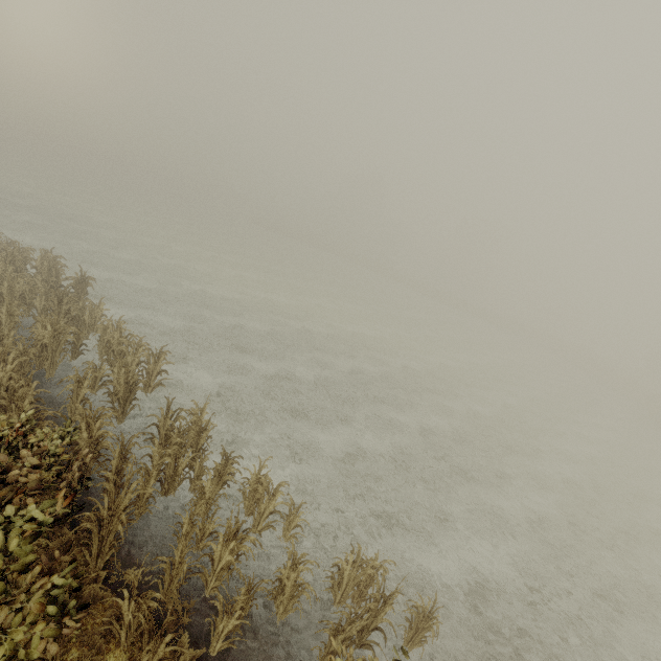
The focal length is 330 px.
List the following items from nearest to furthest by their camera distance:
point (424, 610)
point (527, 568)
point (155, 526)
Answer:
point (424, 610)
point (155, 526)
point (527, 568)

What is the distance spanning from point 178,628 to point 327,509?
4.47 m

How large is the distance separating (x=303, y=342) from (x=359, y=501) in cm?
1120

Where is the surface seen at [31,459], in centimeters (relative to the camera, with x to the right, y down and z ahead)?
(-360, 156, 403)

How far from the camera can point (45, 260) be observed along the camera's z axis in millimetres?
13986

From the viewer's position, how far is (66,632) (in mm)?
4013

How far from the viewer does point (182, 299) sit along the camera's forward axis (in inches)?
774

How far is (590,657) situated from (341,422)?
9176 millimetres

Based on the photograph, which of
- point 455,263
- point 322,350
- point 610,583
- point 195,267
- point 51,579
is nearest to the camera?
point 51,579

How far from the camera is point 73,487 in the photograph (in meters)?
5.11

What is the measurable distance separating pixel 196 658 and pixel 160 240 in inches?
1259

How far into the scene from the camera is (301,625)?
6.58 meters

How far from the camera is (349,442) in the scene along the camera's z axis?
41.5ft

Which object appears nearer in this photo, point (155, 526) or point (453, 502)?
point (155, 526)

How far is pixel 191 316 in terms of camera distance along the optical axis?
18.0m

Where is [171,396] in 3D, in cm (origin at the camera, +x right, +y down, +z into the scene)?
(-548, 228, 1148)

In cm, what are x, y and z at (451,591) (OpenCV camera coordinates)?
(307, 664, 848)

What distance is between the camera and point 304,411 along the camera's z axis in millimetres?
13480

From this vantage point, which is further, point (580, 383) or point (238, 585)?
point (580, 383)
